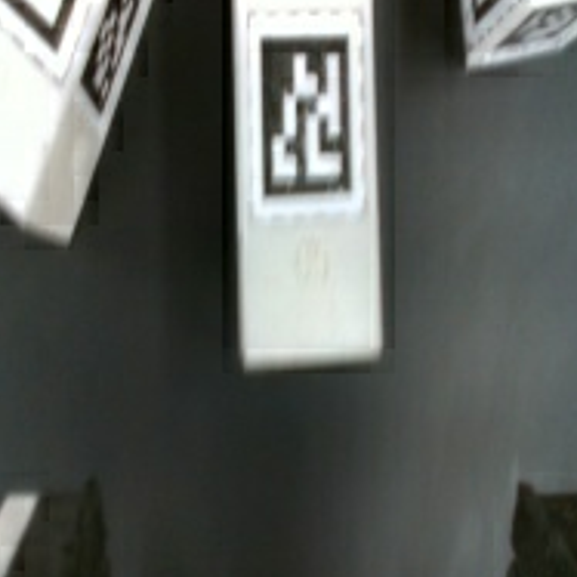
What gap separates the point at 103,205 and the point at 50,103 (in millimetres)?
31

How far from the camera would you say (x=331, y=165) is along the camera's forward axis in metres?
0.106

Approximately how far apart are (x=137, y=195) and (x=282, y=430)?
0.174 feet

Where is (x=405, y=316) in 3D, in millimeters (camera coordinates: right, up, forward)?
(33, -4, 139)

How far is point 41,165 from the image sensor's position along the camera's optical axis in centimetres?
9.9

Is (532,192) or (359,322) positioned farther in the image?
(532,192)

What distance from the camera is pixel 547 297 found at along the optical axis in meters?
0.144

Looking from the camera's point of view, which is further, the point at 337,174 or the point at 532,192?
the point at 532,192

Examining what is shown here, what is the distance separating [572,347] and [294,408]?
0.270 feet

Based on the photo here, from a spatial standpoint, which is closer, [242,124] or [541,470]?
[242,124]

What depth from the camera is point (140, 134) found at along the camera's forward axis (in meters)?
0.130

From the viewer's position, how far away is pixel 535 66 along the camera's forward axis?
0.145 metres

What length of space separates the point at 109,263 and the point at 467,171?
10.1 centimetres

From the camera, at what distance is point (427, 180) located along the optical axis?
14.0 cm

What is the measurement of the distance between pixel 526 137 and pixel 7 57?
0.135 m

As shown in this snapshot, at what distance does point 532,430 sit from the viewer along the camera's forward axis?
0.143 m

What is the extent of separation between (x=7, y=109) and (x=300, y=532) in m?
0.091

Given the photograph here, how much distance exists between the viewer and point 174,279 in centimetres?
13.1

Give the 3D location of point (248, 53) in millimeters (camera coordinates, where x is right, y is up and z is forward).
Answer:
(-9, 28, 104)

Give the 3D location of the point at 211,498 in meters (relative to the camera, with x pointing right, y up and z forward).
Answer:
(-0.021, -0.032, 0.131)

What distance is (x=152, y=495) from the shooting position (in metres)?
0.129
